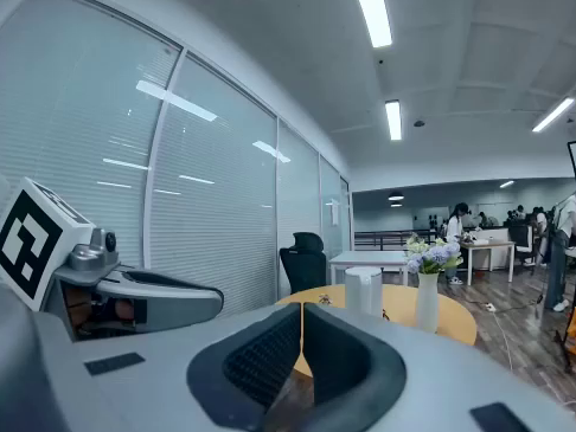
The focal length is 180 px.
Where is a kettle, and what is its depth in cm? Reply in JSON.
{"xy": [363, 292], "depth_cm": 49.5}
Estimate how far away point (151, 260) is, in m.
0.677
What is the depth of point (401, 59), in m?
1.999
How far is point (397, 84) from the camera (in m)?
2.511
